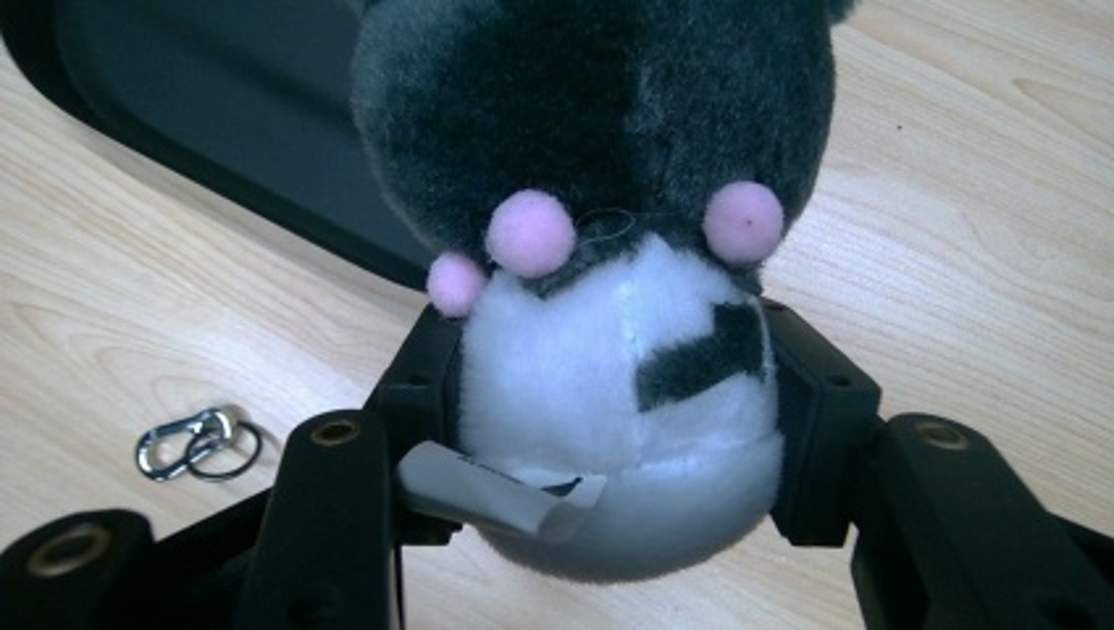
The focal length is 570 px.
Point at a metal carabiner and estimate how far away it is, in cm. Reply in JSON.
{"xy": [211, 426], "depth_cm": 24.6}
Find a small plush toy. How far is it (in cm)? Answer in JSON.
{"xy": [592, 132], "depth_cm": 6.8}
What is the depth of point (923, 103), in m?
0.245
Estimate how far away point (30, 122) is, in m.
0.267
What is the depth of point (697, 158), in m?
0.069
